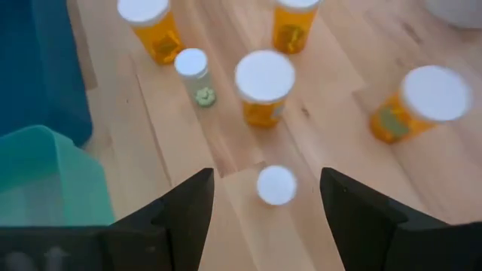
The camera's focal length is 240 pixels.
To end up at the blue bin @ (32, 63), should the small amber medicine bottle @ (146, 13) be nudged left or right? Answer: left
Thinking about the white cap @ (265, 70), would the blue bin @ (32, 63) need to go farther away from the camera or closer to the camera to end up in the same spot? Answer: closer
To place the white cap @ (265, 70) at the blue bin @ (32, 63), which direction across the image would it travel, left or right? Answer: left
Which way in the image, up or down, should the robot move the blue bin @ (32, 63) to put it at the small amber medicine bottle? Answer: up
